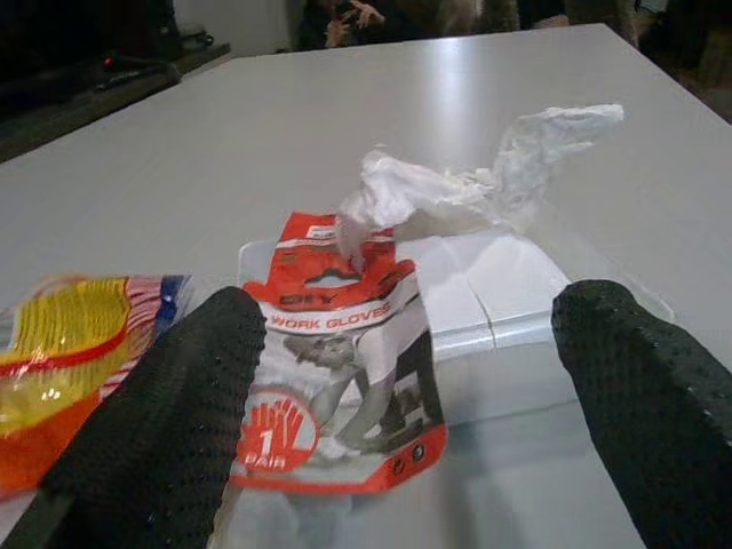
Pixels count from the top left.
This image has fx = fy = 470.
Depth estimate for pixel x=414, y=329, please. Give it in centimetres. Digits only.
14.7
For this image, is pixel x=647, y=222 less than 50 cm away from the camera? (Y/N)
Y
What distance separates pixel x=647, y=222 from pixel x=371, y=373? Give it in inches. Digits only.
7.6
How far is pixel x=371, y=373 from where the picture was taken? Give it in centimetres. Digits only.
14.7
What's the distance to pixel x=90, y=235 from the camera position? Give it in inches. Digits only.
13.2
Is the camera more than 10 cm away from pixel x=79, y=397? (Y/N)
Y
